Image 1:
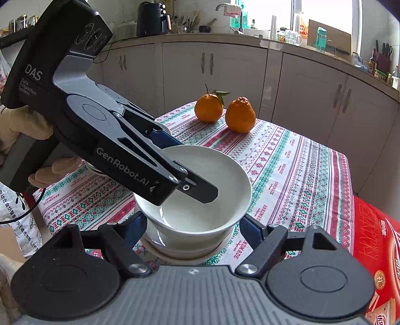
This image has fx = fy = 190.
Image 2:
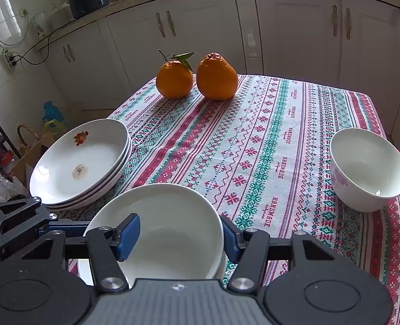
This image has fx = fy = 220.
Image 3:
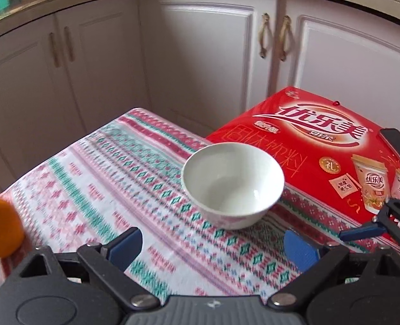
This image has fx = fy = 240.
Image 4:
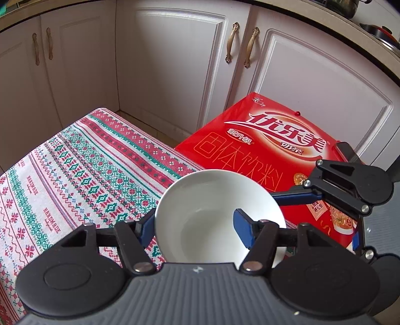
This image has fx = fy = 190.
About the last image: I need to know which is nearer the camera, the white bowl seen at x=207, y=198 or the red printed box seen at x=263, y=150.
The white bowl.
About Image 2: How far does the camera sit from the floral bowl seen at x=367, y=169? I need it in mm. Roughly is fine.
227 mm.
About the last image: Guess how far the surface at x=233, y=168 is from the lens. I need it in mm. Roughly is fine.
267 mm.
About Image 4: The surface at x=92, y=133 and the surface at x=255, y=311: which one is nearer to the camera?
The surface at x=255, y=311.
